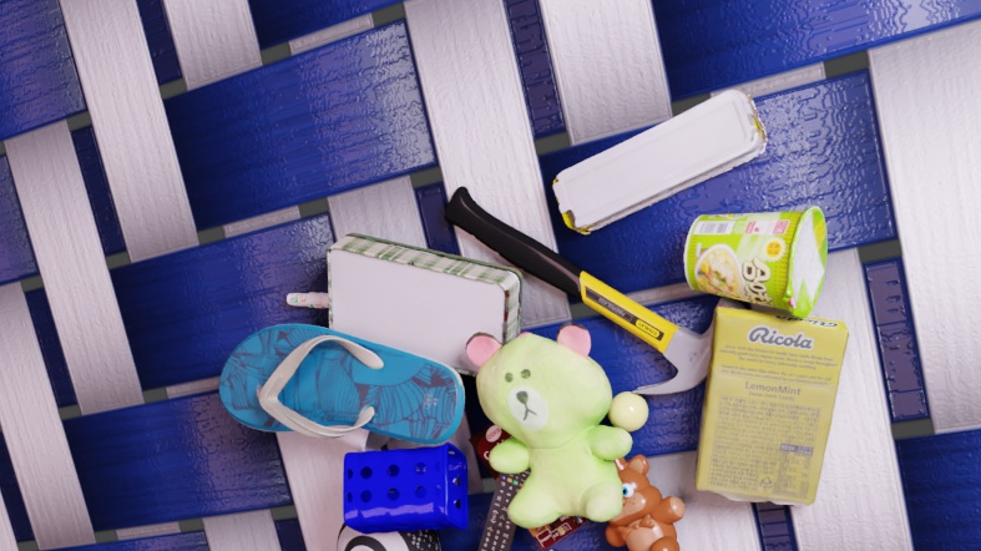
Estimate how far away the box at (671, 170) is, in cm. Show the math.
Opposite edges: (558, 209), (759, 115)
Actual size ≈ 21.0 cm
Size in the image = sqrt((759 - 558)^2 + (209 - 115)^2) = 222 px
Focal length ≈ 1140 px
Depth = focal length * actual size / size in the image = 1140 * 21.0 / 222 = 107.8 cm
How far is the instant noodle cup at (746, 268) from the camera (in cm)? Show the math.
Opposite edges: (682, 260), (827, 260)
Actual size ≈ 13.1 cm
Size in the image = 827 - 682 = 145 px
Depth = focal length * actual size / size in the image = 1140 * 13.1 / 145 = 103.0 cm
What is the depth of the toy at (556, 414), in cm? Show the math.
Opposite edges: (528, 332), (528, 529)
Actual size ≈ 19.2 cm
Size in the image = 529 - 332 = 197 px
Depth = focal length * actual size / size in the image = 1140 * 19.2 / 197 = 111.1 cm
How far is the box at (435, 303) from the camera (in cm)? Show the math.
Opposite edges: (327, 284), (519, 327)
Actual size ≈ 20.2 cm
Size in the image = sqrt((519 - 327)^2 + (327 - 284)^2) = 197 px
Depth = focal length * actual size / size in the image = 1140 * 20.2 / 197 = 116.9 cm
